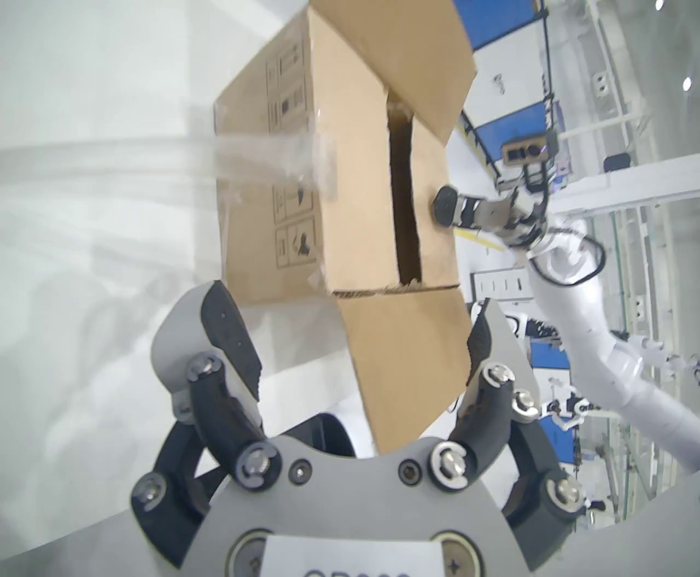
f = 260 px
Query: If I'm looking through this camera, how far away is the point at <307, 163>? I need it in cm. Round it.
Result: 19 centimeters
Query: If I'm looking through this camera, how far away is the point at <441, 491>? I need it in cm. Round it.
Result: 6 centimeters
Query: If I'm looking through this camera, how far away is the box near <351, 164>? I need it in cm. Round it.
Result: 22 centimeters
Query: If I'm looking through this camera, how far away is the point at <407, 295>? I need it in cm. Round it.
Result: 27 centimeters
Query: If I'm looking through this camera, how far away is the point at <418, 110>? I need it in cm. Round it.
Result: 34 centimeters
